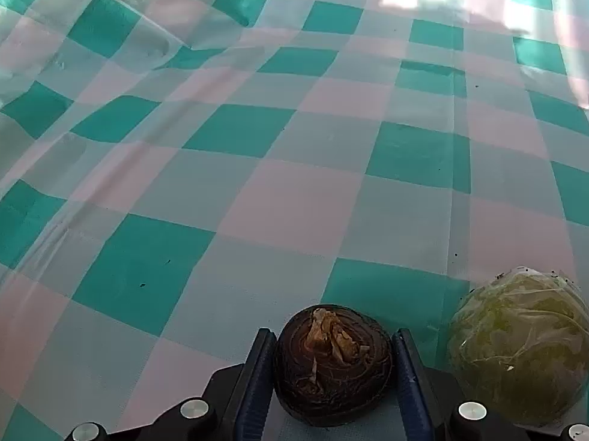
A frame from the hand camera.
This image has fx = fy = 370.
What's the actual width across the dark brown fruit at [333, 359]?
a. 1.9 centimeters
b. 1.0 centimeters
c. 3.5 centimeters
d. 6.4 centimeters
c
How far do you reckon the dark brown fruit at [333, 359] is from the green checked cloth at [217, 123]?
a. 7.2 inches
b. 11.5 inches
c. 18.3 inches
a
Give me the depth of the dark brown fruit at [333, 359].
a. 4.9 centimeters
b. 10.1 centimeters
b
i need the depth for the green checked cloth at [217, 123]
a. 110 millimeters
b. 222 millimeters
b
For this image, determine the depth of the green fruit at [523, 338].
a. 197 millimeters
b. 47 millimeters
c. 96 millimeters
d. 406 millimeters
c
